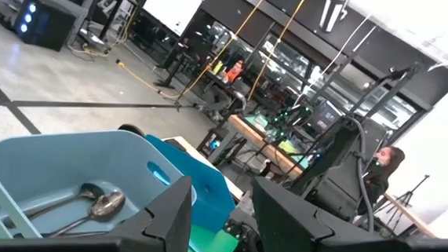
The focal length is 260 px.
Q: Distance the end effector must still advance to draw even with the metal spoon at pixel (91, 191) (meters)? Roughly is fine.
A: Something like 0.29 meters.
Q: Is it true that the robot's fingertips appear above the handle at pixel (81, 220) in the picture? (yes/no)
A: Yes.
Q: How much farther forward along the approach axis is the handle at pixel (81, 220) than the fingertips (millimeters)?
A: Something like 226 millimeters.
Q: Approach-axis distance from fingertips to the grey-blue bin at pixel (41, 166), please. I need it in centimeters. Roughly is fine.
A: Approximately 21 centimeters.
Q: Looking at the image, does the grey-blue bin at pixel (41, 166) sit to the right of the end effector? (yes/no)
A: no
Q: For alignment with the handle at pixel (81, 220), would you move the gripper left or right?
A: I'd say left.
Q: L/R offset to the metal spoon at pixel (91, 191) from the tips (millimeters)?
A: Around 198 millimeters to the left.
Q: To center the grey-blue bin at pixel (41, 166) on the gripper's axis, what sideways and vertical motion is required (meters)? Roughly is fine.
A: You'd move 0.22 meters to the left and 0.09 meters down.
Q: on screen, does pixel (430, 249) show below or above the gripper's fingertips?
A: In the shot, pixel (430, 249) is below the gripper's fingertips.
